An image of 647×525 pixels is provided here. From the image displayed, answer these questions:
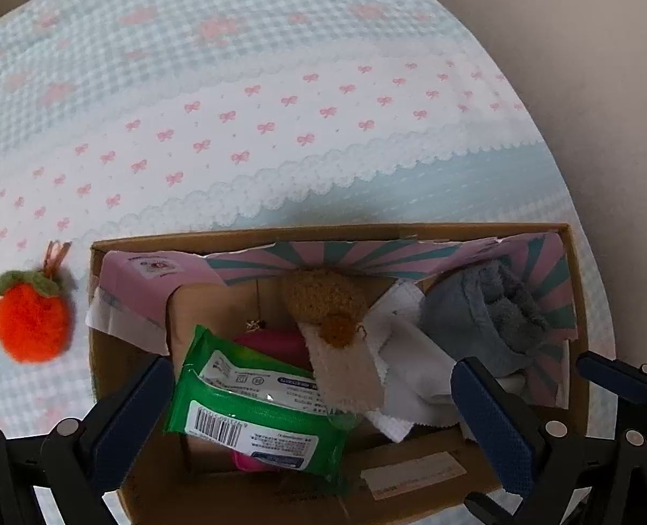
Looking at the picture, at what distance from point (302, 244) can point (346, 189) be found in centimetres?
12.7

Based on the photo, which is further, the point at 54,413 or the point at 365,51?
the point at 365,51

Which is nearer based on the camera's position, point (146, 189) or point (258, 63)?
point (146, 189)

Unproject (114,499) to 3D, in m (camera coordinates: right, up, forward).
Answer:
(-0.183, -0.209, 0.190)

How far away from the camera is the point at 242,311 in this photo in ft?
0.807

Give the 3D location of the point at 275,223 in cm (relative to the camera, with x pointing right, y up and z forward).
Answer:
(-3.9, 3.3, 27.1)

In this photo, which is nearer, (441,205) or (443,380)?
(443,380)

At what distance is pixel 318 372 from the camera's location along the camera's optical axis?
0.172 metres

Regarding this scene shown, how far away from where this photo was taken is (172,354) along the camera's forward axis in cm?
22.9

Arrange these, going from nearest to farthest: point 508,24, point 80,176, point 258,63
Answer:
point 80,176 → point 258,63 → point 508,24

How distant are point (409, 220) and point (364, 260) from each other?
0.101m

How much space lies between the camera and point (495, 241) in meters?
0.200

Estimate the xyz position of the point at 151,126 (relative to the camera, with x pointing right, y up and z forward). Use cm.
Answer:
(-16.6, 13.3, 27.0)

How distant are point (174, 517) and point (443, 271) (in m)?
0.257

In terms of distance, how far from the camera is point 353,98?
31.4 cm

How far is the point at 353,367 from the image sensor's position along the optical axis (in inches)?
6.94

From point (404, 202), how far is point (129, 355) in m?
0.256

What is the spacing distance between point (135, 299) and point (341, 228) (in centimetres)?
13.6

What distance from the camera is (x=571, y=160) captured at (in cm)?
40.7

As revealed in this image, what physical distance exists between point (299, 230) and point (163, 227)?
149 millimetres

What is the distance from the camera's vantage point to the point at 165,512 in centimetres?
13.6

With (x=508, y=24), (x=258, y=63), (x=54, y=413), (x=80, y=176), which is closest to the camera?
(x=54, y=413)

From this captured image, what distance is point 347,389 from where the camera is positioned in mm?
165
